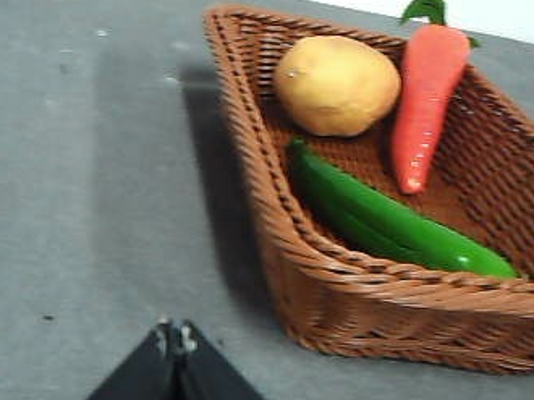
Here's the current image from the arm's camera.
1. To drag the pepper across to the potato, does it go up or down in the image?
up
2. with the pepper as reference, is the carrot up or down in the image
up
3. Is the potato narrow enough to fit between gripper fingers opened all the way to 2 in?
no
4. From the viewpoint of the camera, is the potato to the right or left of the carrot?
left
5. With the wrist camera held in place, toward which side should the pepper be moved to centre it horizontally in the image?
left
